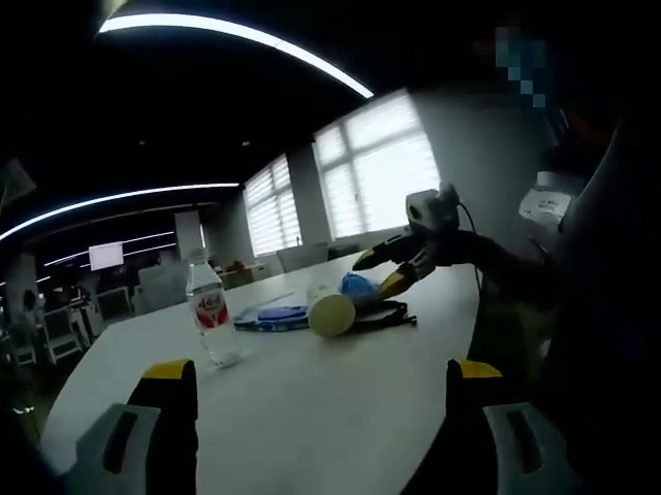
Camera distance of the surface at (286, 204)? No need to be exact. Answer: 4.0 m
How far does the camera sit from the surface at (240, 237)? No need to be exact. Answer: 5.4 m
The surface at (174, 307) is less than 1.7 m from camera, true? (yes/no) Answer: yes
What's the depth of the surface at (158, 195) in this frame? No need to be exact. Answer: 4.0 m
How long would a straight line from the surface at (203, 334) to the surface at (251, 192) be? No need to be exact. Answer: 5.2 m
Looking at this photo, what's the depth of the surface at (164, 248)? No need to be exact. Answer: 5.0 m
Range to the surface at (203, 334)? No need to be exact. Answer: 0.3 m
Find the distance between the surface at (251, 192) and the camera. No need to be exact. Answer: 4.9 m
